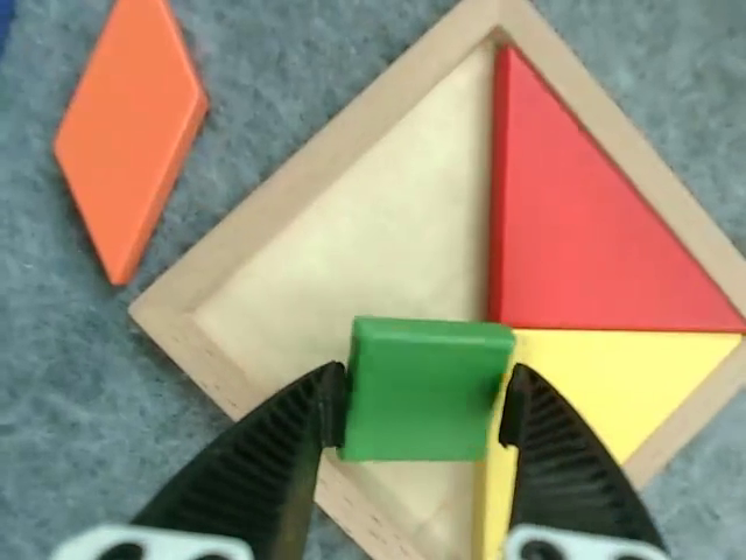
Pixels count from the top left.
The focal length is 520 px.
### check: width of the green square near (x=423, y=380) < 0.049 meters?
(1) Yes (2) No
(1)

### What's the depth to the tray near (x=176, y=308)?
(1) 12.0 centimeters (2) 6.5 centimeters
(1)

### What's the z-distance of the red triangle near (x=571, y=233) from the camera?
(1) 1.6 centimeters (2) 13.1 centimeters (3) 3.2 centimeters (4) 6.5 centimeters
(2)

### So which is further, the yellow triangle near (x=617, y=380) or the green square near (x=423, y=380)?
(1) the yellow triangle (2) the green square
(1)

